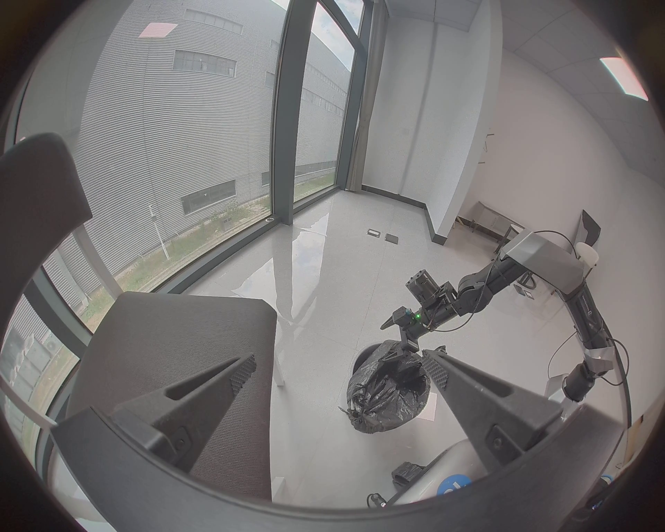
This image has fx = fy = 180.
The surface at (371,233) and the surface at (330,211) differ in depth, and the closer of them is the surface at (371,233).
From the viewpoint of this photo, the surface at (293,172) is 1.24 metres away.
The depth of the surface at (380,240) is 1.49 metres.
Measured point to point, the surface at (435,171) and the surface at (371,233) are 1.71 metres apart.
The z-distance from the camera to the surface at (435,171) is 2.21 metres.
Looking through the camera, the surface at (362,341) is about 0.75 metres away.
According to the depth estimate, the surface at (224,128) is 0.74 metres from the camera.
